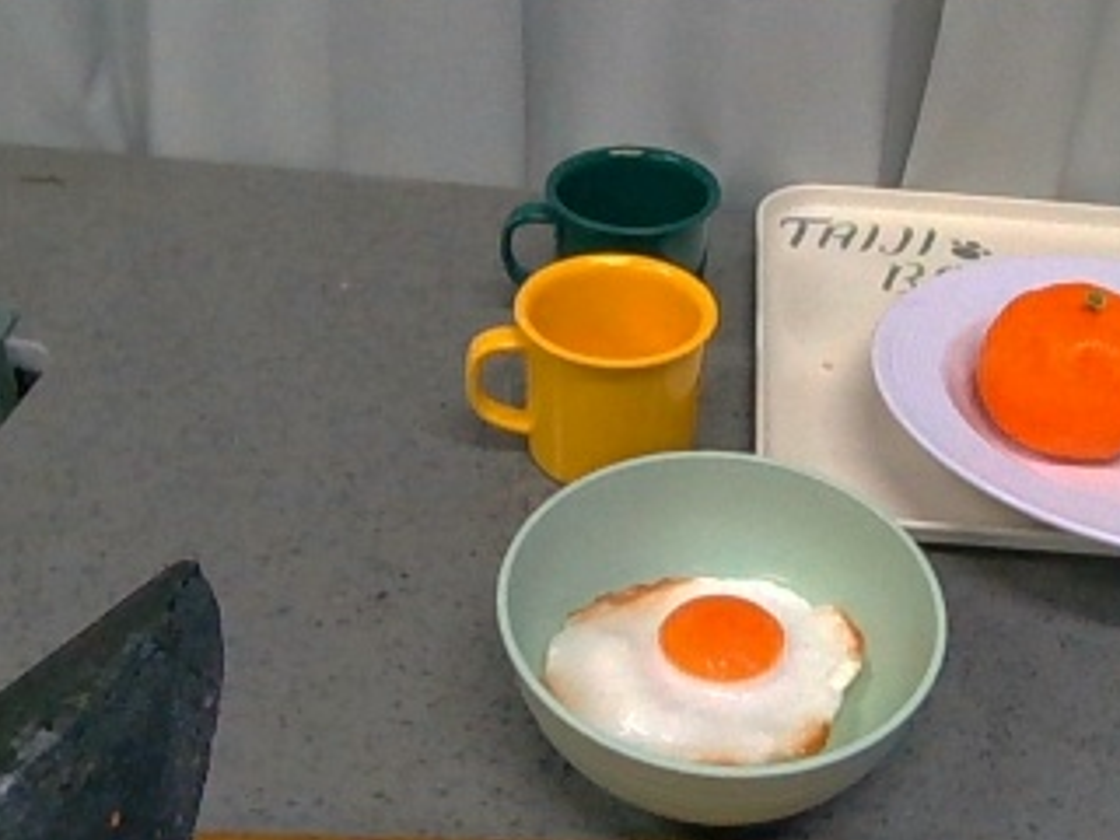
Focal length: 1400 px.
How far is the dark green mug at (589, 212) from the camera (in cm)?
61.6
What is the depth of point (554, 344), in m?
0.508
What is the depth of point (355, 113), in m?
0.746
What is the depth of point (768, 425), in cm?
58.5
